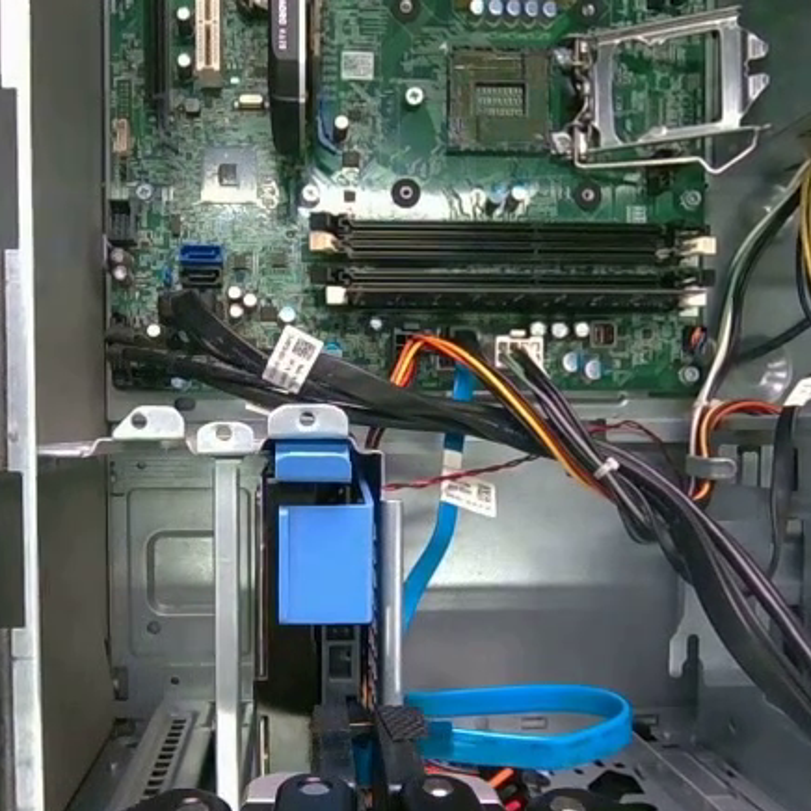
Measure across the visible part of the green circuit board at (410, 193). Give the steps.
Physical size ≈ 24.4 cm
Edges: (106, 189), (703, 198)
Size in pixels = sqrt((703 - 106)^2 + (198 - 189)^2) = 597 px
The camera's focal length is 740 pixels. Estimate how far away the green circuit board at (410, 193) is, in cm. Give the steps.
Distance from the camera = focal length * physical size / size in pixels = 740 * 24.4 / 597 = 30.2 cm
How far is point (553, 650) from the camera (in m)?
0.327
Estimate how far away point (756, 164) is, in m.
0.302
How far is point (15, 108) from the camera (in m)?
0.147
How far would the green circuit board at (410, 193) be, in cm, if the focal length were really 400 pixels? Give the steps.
Distance from the camera = focal length * physical size / size in pixels = 400 * 24.4 / 597 = 16.3 cm
